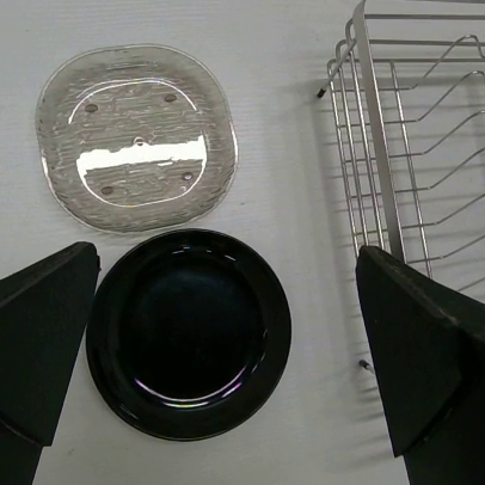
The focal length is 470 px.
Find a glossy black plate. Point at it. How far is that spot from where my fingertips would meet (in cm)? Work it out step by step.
Where the fingertips would meet: pixel (223, 255), depth ~ 14.9 cm
Glossy black plate: pixel (188, 332), depth ~ 34.7 cm
Ahead = object depth - fingertip depth = 34.7 - 14.9 = 19.8 cm
Right of the fingertips ~ -3.4 cm
Down from the fingertips ~ 7.9 cm
Total distance = sqrt(ahead**2 + right**2 + down**2) = sqrt(19.8**2 + (-3.4)**2 + 7.9**2) = 21.6 cm
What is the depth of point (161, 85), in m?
0.38
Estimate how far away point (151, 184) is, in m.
0.36
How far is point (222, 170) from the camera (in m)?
0.38
